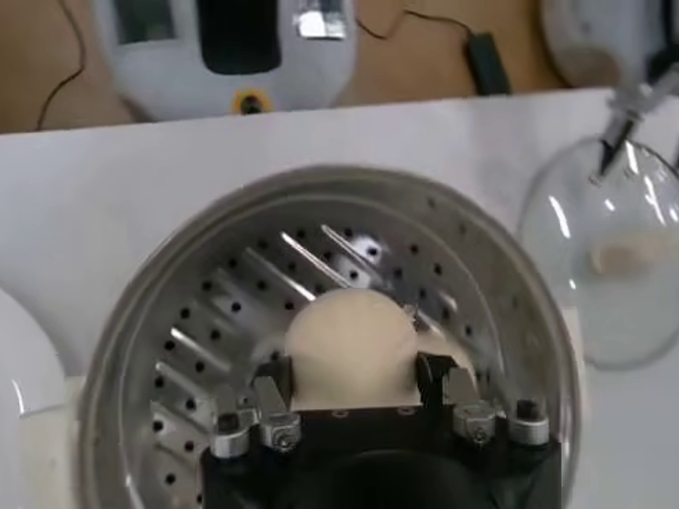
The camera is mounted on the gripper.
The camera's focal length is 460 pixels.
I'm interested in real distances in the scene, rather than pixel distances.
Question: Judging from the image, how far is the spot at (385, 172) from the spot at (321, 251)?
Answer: About 8.7 centimeters.

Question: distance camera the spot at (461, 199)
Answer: About 28.0 centimeters.

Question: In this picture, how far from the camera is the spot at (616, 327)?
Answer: Looks like 55.1 centimeters.

